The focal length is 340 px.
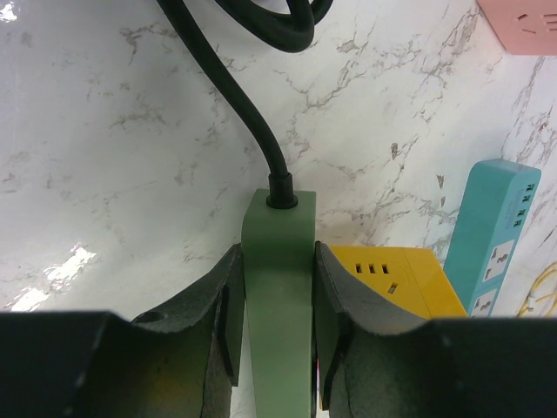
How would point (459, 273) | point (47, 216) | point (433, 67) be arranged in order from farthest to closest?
point (459, 273) → point (433, 67) → point (47, 216)

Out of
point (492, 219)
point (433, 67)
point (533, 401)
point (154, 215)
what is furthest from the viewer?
point (492, 219)

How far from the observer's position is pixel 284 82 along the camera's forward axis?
155mm

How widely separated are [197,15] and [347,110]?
88 mm

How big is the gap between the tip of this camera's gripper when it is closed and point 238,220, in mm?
32

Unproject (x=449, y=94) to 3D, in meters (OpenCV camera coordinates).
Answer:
(0.108, -0.075, 0.220)

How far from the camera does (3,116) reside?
0.11 meters

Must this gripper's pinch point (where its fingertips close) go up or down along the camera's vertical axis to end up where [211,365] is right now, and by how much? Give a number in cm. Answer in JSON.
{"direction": "down", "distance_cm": 1.8}

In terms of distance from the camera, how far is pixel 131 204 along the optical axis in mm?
139

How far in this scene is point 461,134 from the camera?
243 millimetres

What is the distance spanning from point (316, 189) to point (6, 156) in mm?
134

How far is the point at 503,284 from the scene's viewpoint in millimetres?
397

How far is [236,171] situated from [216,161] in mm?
11

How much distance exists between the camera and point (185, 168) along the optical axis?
14.5 centimetres

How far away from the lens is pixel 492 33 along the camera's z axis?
22.0cm

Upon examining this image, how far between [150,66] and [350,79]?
0.10 metres

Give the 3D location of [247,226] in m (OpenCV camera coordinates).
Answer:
(-0.014, 0.006, 0.130)

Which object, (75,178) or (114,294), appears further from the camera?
(114,294)

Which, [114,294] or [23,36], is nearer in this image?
[23,36]

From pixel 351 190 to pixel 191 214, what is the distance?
96 mm

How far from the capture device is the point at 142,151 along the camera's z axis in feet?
0.44

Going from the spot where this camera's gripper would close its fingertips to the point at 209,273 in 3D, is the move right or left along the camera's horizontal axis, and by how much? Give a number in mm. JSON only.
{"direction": "left", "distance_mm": 22}

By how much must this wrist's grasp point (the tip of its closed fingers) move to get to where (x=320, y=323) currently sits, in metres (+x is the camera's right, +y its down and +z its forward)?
(0.015, 0.022, -0.027)

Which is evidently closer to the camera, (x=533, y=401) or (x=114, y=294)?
(x=533, y=401)

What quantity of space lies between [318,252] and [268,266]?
2.0cm

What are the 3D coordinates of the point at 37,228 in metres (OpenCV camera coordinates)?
(-0.090, 0.007, 0.124)

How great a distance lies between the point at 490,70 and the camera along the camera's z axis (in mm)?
233
